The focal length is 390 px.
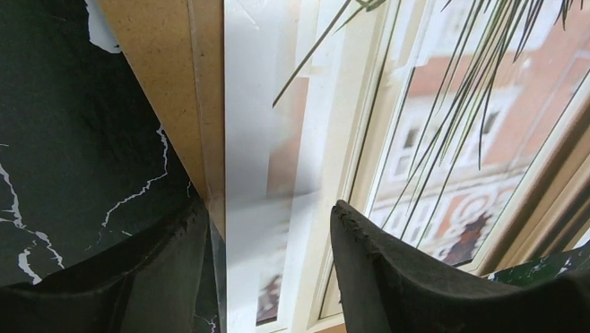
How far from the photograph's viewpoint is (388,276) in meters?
0.078

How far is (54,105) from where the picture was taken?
10.5 centimetres

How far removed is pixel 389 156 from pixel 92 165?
114 mm

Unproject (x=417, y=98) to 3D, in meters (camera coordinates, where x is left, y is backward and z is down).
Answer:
(-0.047, -0.150, -0.026)

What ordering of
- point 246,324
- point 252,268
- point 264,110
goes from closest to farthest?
point 264,110
point 252,268
point 246,324

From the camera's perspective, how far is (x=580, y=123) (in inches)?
8.06

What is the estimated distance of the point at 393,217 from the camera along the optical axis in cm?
19.8

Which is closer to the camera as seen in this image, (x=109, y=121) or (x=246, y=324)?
(x=109, y=121)

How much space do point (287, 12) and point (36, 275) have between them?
0.434 ft

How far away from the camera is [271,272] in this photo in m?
0.188

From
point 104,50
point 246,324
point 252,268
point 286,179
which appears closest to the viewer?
point 104,50

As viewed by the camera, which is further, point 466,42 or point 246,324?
point 246,324

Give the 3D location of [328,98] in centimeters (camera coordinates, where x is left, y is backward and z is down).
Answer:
(-1.2, -13.5, -2.4)

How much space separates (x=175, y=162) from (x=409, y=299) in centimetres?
9.4

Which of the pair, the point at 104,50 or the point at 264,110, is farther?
the point at 264,110

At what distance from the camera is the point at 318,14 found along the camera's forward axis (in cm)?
11.4

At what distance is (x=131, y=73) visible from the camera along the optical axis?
108mm

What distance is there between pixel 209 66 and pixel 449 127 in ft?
0.355

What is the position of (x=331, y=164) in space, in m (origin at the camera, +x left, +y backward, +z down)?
(-0.014, -0.156, -0.001)

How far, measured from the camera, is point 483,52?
14.7 cm

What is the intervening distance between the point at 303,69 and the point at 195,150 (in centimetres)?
4.4

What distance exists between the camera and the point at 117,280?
2.72 inches

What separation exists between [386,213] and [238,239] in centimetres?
7.5
